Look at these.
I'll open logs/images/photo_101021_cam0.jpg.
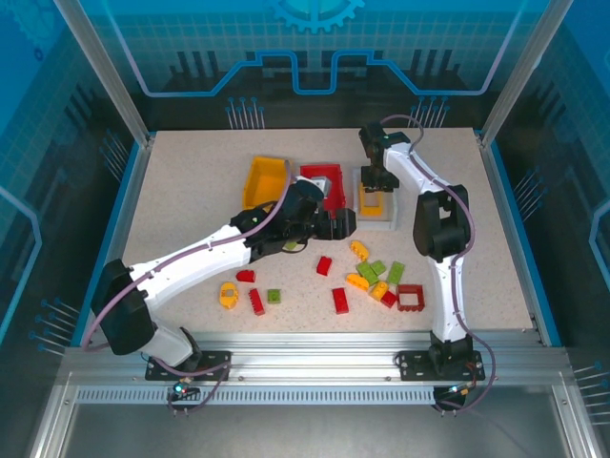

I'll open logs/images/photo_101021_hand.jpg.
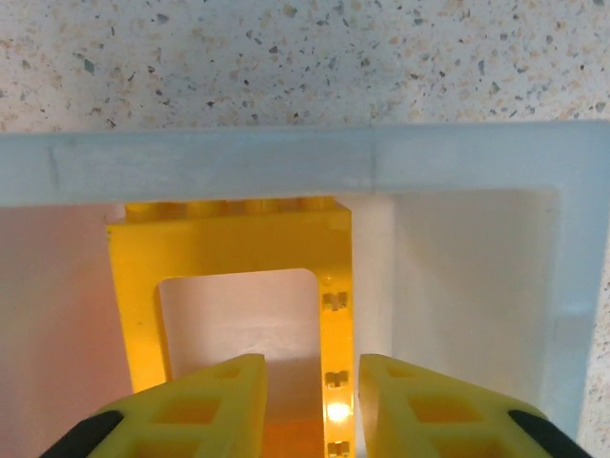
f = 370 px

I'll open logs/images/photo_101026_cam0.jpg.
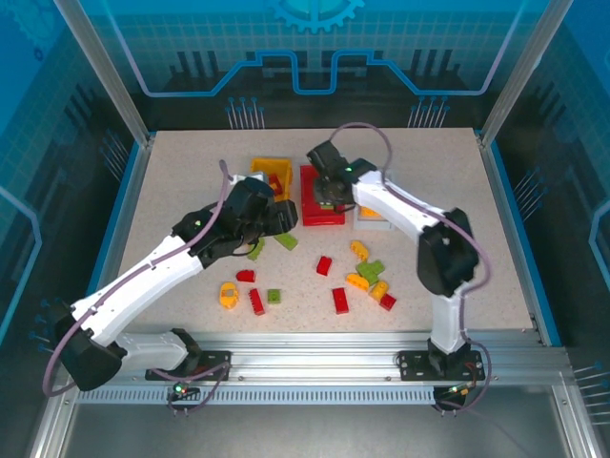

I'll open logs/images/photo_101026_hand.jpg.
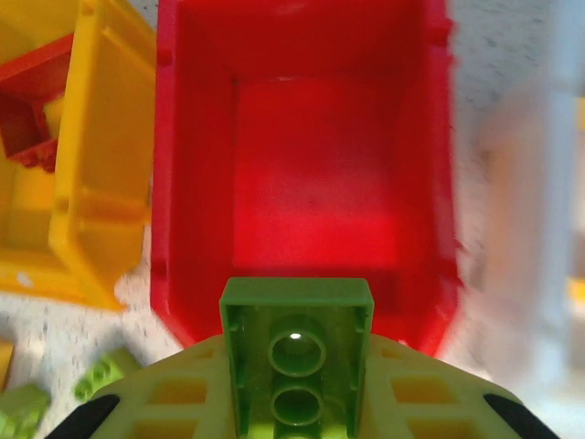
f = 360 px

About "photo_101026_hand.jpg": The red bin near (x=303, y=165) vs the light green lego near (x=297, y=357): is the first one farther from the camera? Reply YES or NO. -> YES
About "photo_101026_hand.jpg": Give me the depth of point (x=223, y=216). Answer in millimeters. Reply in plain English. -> Depth: 202 millimetres.
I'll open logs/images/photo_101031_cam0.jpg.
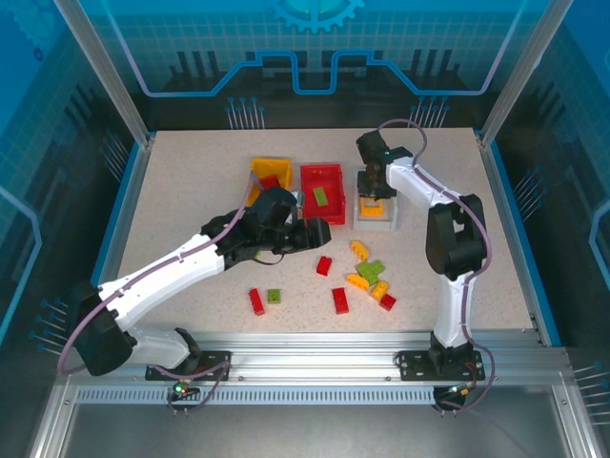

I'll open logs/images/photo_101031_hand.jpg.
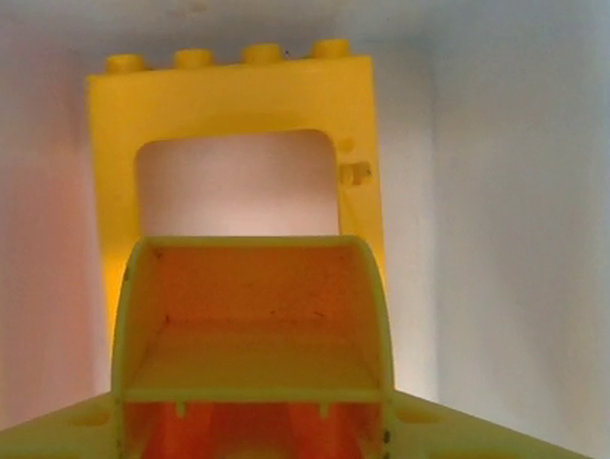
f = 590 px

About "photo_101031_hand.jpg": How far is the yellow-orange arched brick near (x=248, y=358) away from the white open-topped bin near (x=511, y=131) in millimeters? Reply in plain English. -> Looks like 71 millimetres.
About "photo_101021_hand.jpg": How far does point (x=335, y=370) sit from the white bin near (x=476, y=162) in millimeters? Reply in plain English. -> My estimate is 76 millimetres.
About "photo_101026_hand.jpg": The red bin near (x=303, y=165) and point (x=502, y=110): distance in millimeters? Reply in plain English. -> I'd say 118 millimetres.
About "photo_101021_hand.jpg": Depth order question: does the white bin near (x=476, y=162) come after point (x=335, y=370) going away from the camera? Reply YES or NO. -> NO
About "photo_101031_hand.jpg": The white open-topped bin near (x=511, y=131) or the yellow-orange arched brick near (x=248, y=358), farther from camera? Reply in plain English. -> The white open-topped bin.
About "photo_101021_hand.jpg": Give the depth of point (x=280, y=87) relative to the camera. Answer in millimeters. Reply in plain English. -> 125 millimetres.
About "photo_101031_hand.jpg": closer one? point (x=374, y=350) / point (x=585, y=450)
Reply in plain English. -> Point (x=374, y=350) is closest.
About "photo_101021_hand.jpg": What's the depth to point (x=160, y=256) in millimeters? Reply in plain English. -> Roughly 97 millimetres from the viewpoint.
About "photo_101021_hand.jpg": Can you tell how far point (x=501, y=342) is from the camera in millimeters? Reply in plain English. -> Somewhere near 74 millimetres.
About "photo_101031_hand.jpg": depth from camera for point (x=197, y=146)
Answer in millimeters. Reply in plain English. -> About 161 millimetres.
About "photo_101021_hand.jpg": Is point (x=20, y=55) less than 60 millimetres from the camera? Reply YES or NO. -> NO
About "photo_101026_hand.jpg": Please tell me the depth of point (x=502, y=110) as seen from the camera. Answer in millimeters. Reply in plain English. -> 203 millimetres.
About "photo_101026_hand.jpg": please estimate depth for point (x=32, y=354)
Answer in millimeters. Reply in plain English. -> I'd estimate 236 millimetres.
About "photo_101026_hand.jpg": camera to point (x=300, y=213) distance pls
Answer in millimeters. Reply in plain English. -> Around 215 millimetres.
